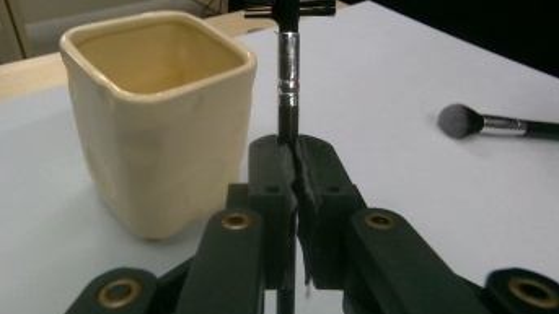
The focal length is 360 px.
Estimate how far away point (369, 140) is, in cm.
32.8
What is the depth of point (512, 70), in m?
0.489
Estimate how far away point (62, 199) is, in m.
0.233
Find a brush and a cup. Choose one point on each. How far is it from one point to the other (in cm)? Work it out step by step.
Brush: at (462, 122), depth ≈ 33.9 cm
Cup: at (162, 74), depth ≈ 23.6 cm
Offset across the image ≈ 26.3 cm
Depth offset = 33.9 - 23.6 = 10.3 cm
Total distance = √(offset across the image² + depth offset²) = √(26.3² + 10.3²) = 28.2 cm
